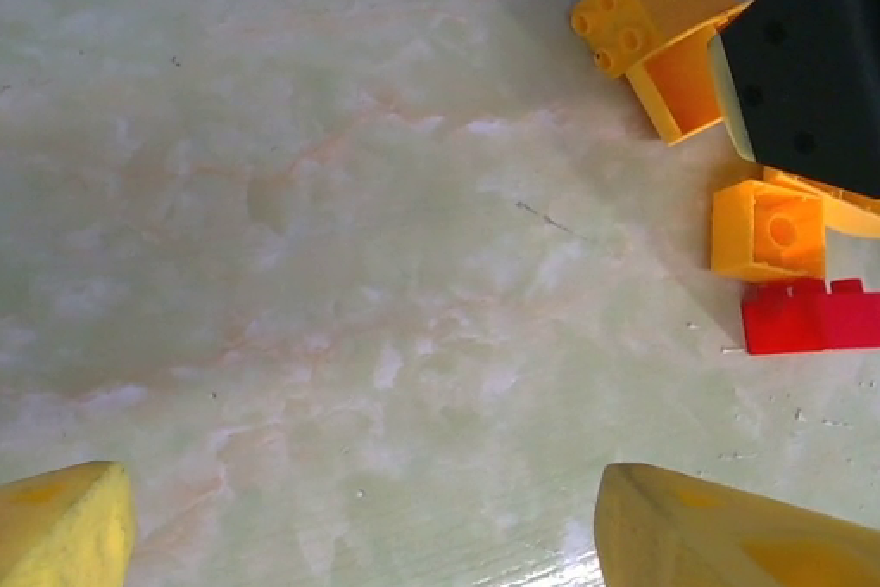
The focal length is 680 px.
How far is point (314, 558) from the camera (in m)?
0.202
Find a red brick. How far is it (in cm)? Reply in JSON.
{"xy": [818, 316], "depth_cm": 22.3}
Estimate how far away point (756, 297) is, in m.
0.250
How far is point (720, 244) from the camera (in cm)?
24.6
